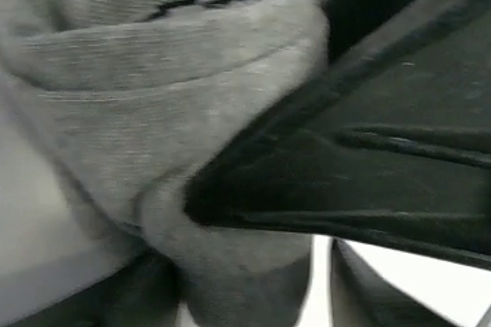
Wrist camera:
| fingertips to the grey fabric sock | 7.0 cm |
